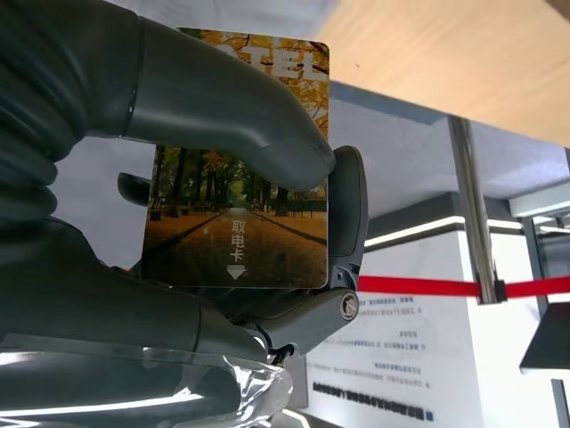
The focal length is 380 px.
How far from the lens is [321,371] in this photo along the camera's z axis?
166.49 inches

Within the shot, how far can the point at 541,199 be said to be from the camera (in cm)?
318.1

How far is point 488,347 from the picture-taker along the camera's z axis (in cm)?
274.8

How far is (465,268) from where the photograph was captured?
109.45 inches

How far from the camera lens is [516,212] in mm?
3358

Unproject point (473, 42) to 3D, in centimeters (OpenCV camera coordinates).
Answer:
(10.0, -9.1, 19.6)

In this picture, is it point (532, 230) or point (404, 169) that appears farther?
point (532, 230)

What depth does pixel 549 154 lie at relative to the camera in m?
2.35

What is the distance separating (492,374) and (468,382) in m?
0.22

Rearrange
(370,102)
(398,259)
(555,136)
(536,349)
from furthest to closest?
(398,259)
(370,102)
(536,349)
(555,136)

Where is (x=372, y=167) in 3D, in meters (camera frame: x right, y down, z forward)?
(0.569, -0.301, 2.440)

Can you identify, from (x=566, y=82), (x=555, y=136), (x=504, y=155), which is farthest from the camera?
(x=504, y=155)

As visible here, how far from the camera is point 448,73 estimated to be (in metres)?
0.22

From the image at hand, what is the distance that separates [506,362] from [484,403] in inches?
16.44

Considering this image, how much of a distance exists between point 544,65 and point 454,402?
123.35 inches

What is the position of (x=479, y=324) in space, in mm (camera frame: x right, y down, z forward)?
(1469, 831, 2756)

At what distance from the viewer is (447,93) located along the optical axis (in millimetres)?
241

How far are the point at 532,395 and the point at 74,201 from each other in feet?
12.47

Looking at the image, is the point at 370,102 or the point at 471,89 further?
the point at 370,102

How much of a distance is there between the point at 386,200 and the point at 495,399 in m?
1.71

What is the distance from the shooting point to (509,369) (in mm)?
2810

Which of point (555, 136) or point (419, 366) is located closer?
point (555, 136)

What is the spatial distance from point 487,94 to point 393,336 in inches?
135.35
